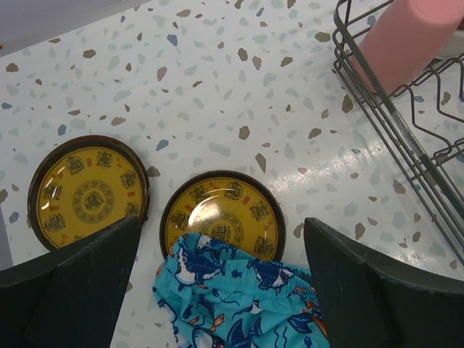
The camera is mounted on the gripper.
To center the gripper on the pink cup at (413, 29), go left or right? Right for the pink cup at (413, 29).
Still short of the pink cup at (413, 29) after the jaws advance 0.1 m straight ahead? yes
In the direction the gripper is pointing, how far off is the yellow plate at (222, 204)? Roughly 0.130 m.
